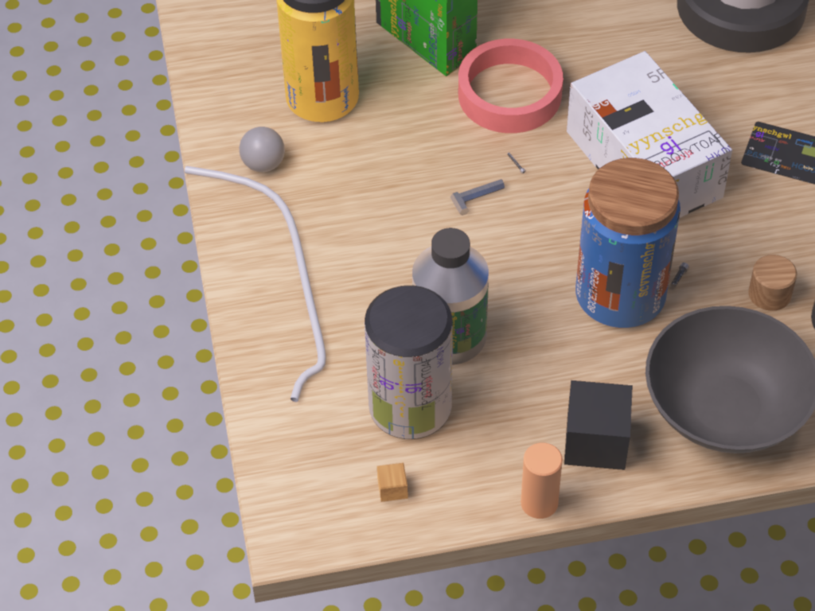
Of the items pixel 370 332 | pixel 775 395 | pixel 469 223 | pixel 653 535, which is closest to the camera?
pixel 370 332

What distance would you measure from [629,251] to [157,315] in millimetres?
986

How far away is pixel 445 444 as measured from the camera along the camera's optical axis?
1.50 meters

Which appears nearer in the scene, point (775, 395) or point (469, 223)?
point (775, 395)

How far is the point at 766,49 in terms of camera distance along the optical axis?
5.699 feet

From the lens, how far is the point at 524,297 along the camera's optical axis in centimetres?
158.0

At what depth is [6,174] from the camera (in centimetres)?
246.9

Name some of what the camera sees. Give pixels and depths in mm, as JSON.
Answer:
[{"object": "cube", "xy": [391, 482], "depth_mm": 1450}, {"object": "jar", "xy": [627, 242], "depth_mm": 1463}]

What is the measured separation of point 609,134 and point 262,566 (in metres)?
0.47

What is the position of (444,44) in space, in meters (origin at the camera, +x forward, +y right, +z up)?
(1.697, 0.033, 0.233)

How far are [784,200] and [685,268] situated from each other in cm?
12.1

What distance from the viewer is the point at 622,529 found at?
146.6 cm

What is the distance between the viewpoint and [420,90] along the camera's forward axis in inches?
67.69

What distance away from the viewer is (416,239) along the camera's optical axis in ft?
5.30

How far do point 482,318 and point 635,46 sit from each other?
374mm

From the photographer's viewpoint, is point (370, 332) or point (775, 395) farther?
point (775, 395)

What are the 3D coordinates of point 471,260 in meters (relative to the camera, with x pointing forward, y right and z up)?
(1.472, 0.050, 0.035)

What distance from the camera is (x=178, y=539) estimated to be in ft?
7.04
